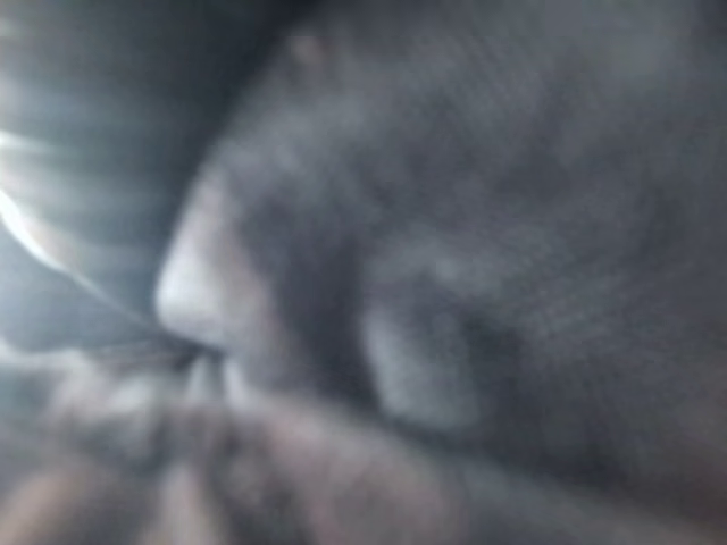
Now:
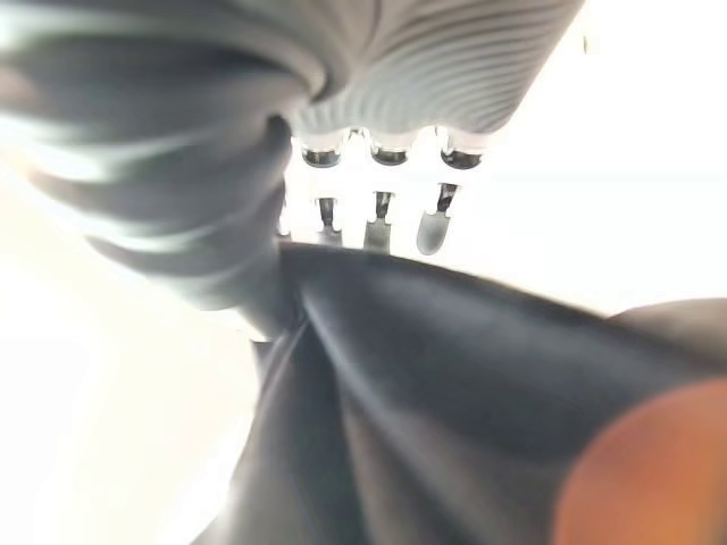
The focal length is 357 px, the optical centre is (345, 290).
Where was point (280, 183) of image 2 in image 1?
moved
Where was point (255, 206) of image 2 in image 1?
moved
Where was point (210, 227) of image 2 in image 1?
moved
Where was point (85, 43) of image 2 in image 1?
moved
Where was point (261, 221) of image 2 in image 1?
moved
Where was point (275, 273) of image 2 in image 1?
moved
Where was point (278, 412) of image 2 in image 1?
moved
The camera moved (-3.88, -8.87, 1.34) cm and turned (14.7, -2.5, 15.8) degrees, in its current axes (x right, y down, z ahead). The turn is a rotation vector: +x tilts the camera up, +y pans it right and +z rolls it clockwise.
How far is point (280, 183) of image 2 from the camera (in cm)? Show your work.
Same point in image 1: it moved, so can't triangulate
Depth by eye ≈ 6.2 cm
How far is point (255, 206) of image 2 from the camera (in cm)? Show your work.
Same point in image 1: it moved, so can't triangulate
Depth by eye ≈ 6.1 cm
